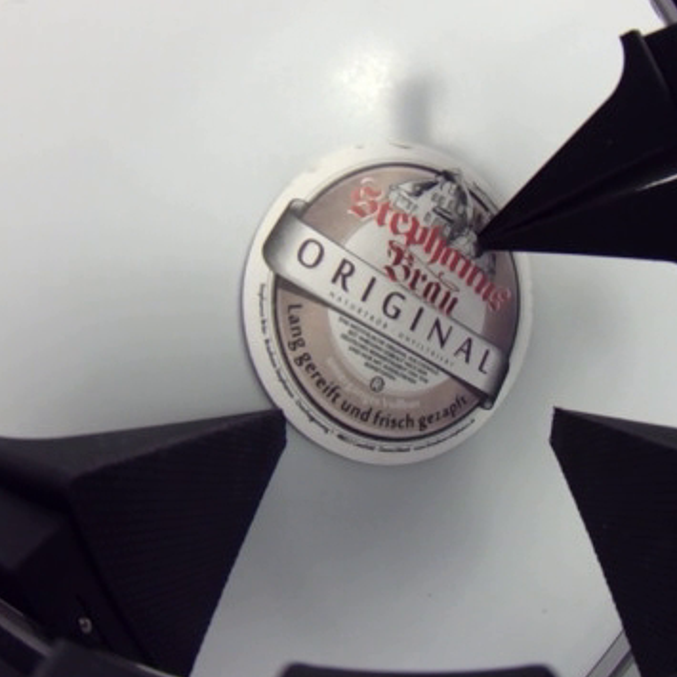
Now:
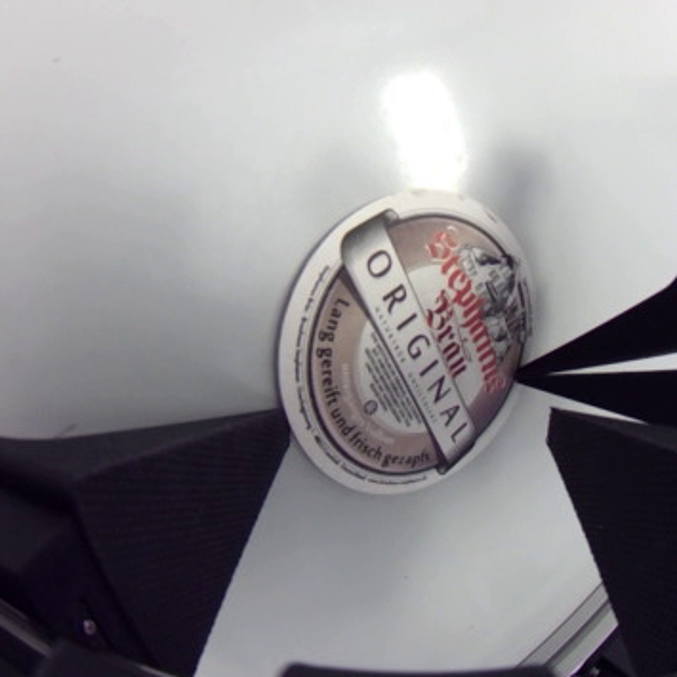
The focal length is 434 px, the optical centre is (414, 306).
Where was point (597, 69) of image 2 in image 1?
out of view
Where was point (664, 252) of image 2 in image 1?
hidden
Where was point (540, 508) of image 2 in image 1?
hidden
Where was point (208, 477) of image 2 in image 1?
on the gripper
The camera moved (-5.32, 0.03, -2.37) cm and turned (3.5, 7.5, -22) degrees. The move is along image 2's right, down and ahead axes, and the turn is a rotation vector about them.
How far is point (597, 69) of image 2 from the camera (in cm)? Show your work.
Match in image 1: out of view, so can't triangulate
Depth ≈ 17.2 cm
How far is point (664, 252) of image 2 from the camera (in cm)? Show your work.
Match in image 1: hidden, so can't triangulate
Depth ≈ 23.2 cm
